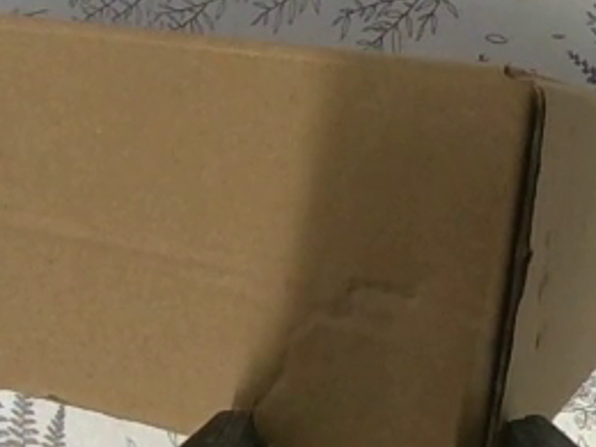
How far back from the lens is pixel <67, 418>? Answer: 40.5 cm
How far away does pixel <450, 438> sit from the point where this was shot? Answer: 13.1 cm
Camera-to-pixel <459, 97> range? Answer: 13.2 cm
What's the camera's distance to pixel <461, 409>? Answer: 13.1 cm
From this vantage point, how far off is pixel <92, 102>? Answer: 15.5 cm
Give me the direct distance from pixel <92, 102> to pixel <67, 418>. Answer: 27.5 cm
